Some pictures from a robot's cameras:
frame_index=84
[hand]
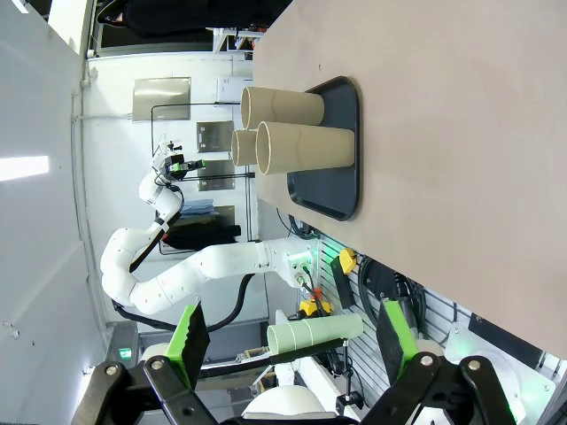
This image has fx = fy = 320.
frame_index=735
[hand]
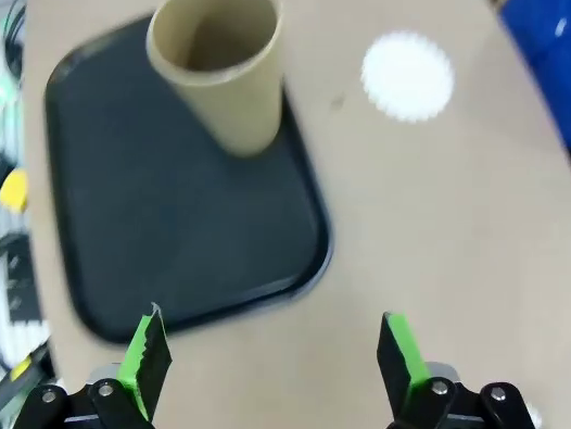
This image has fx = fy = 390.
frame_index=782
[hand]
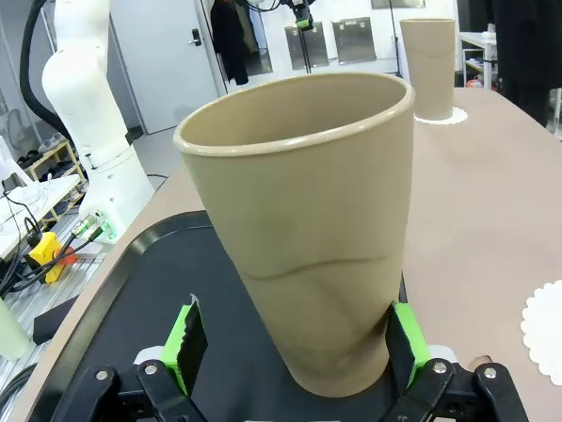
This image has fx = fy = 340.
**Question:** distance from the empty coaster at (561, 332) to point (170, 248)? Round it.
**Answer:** 1 ft

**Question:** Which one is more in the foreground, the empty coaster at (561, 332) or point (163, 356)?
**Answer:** Point (163, 356)

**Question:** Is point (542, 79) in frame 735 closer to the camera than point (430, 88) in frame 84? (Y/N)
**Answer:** N

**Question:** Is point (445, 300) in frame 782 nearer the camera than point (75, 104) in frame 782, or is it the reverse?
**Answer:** Point (445, 300) in frame 782

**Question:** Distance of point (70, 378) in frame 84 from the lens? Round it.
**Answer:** 8 ft

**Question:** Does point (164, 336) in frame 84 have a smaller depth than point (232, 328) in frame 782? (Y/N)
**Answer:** N

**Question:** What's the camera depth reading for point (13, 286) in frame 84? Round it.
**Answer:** 6 ft

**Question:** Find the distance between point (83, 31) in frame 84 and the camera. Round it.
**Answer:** 10 ft

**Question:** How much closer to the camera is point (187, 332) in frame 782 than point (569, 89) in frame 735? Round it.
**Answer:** 1 ft

